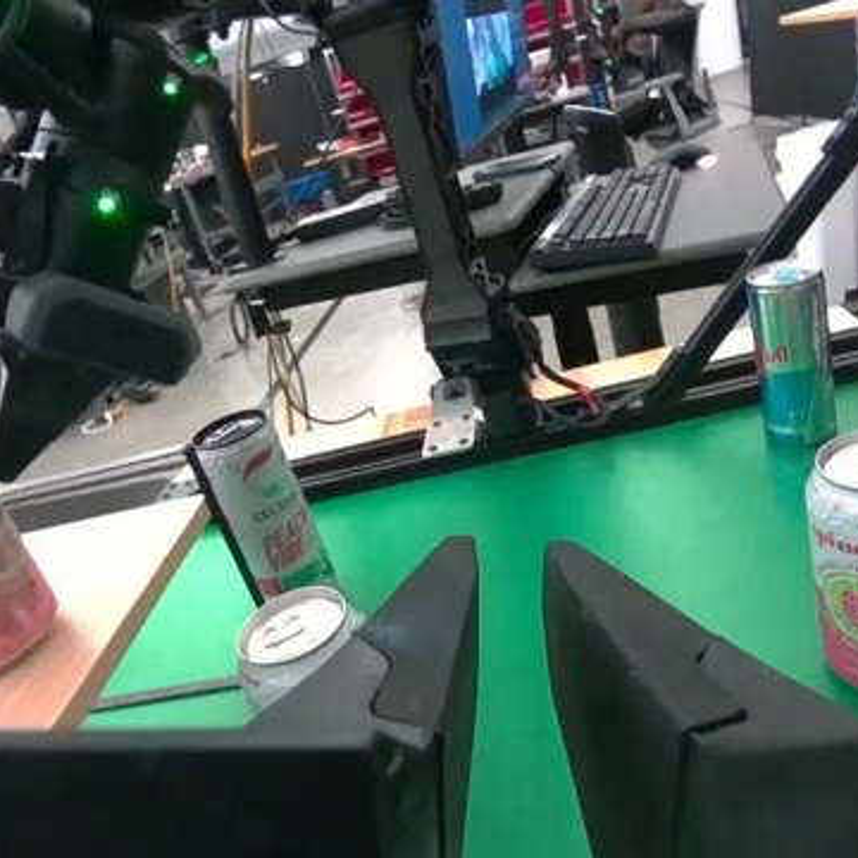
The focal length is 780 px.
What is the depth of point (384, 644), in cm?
7.2
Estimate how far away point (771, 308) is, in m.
0.556
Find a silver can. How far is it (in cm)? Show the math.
Location: (299, 630)
Edge pixels: (241, 677), (340, 595)
Size in pixels = √((340 - 241)² + (677 - 595)²) = 129 px
Physical size ≈ 5.8 cm
Distance from the camera = focal length × physical size / size in pixels = 780 × 5.8 / 129 = 35.1 cm
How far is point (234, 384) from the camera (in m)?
3.901
